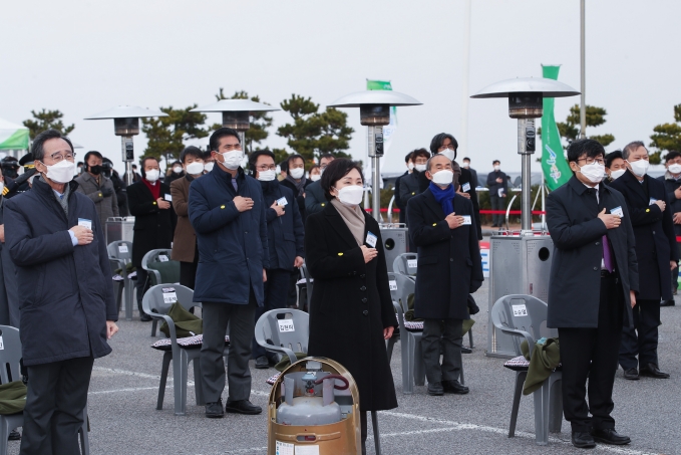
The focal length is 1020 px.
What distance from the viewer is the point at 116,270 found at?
1351cm

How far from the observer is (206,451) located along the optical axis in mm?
6457

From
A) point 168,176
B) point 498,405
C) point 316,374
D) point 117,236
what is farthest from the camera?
point 168,176

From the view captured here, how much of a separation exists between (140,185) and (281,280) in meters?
3.68

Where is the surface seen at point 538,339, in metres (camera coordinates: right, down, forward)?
(1.39, 0.79, 7.19)

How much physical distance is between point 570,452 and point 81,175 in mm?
9577

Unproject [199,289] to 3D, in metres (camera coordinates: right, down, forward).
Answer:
(-1.04, 0.46, 7.54)

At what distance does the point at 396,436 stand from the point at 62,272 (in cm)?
269

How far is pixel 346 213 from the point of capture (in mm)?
5922

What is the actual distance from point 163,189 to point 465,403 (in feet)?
21.3

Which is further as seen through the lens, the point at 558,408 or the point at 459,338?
the point at 459,338

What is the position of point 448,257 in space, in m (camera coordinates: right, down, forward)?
(0.89, 0.25, 8.41)

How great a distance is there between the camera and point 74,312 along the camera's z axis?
5180mm

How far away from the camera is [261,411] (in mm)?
7547

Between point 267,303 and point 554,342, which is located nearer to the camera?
point 554,342

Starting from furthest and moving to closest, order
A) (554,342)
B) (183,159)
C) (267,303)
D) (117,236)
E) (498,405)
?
(117,236) → (183,159) → (267,303) → (498,405) → (554,342)

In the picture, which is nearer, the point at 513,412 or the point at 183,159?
the point at 513,412

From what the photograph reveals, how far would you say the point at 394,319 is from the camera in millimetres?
6078

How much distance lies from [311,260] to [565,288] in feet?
5.40

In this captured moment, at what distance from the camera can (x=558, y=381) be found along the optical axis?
6.70 m

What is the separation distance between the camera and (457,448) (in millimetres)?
6496

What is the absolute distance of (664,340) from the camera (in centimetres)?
1116

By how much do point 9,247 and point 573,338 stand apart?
11.1 ft
